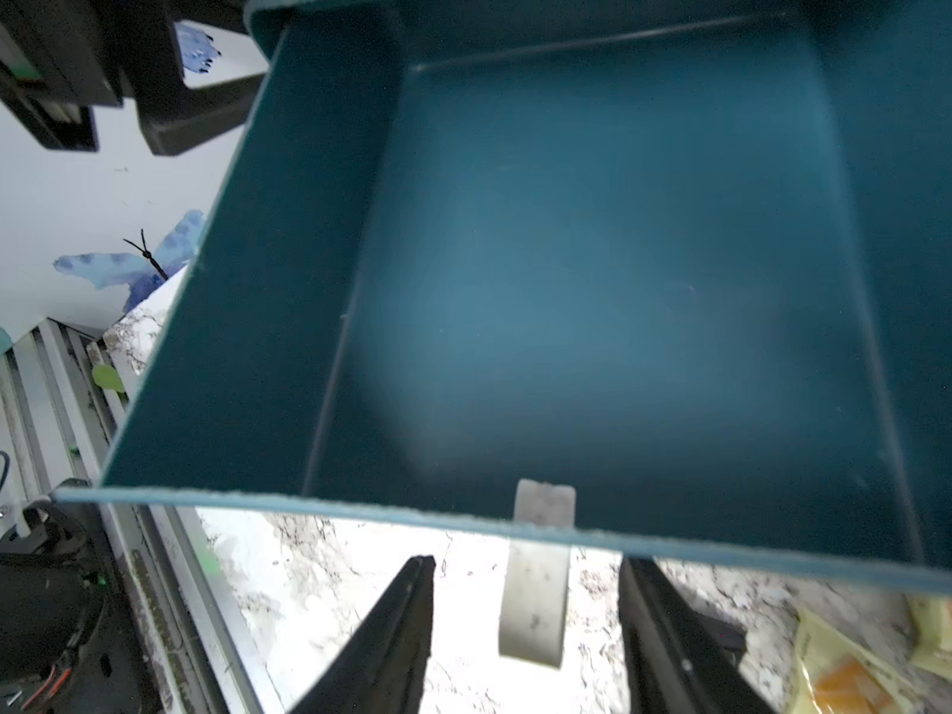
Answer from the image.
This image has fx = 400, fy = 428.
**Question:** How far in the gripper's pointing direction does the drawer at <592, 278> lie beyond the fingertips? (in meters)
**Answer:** 0.073

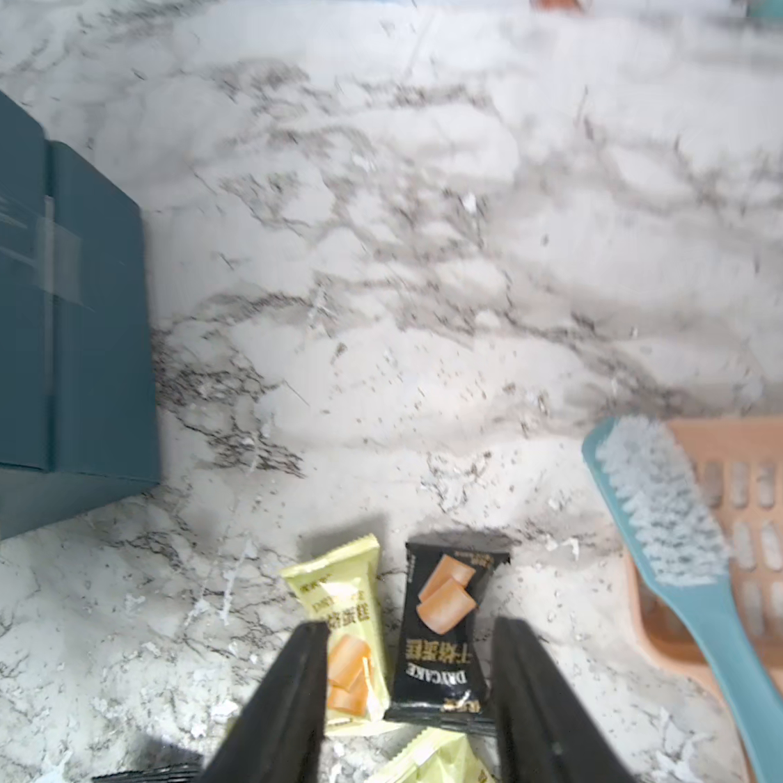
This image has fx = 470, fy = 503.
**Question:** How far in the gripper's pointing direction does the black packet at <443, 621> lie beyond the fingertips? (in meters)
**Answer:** 0.084

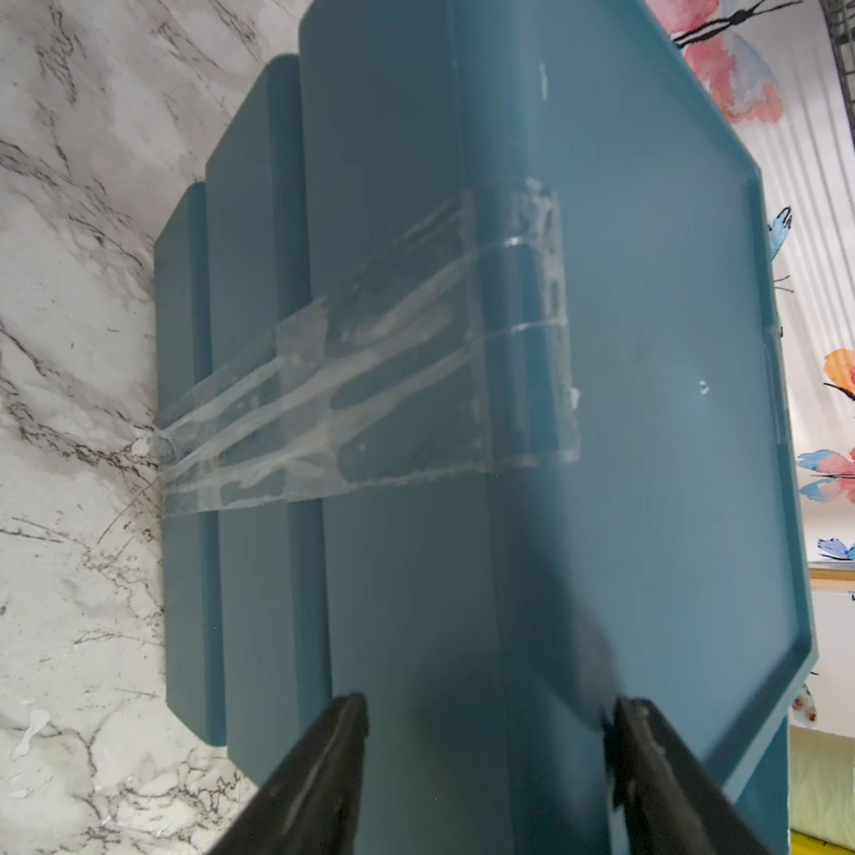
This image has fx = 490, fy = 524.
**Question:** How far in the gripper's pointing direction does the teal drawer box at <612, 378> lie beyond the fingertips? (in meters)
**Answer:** 0.039

